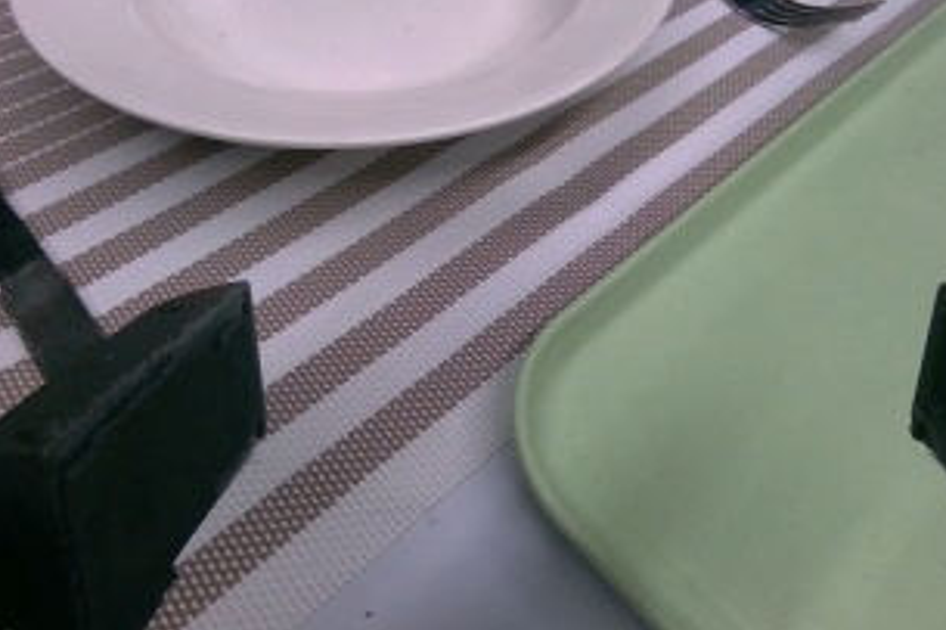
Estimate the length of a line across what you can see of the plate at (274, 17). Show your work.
True span ≈ 18.1 cm
Edges: (17, 18), (662, 18)
Span in the image = 662 − 17 = 645 px
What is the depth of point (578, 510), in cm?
14.6
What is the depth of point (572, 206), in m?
0.202
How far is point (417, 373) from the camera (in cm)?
16.6
